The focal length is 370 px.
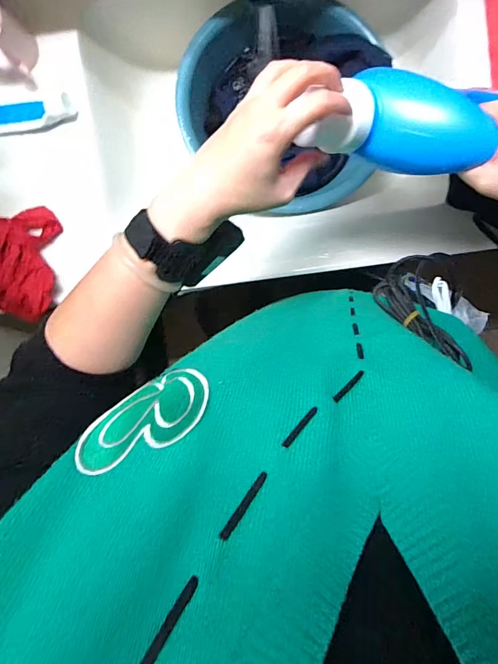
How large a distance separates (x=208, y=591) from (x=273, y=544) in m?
0.03

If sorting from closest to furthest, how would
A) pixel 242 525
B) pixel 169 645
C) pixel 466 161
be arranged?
pixel 169 645 → pixel 242 525 → pixel 466 161

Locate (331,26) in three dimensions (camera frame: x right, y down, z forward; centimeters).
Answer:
(12.5, -46.8, 47.6)

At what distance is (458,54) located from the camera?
46.0 centimetres

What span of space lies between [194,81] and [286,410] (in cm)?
50.7

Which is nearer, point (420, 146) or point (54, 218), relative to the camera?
point (420, 146)

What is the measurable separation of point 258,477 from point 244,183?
0.602ft

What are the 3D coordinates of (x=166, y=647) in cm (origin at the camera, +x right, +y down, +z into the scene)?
(-2.9, 10.9, 16.5)

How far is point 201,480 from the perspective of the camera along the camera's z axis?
0.20m

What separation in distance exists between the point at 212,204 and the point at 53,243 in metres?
0.40

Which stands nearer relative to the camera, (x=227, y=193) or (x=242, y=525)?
(x=242, y=525)

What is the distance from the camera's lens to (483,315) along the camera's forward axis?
0.57 m

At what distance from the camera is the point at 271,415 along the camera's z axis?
0.22 m

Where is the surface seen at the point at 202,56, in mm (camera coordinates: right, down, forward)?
(-70, -405, 478)

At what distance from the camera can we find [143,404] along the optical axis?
26.4 cm

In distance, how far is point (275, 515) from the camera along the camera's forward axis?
19.2cm

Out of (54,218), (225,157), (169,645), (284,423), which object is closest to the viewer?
(169,645)

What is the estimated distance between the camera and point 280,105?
0.23 meters

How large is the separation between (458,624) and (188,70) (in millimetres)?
613

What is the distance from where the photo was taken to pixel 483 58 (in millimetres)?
436

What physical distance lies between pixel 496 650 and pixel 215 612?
0.10m

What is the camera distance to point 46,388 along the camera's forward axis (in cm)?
63.1
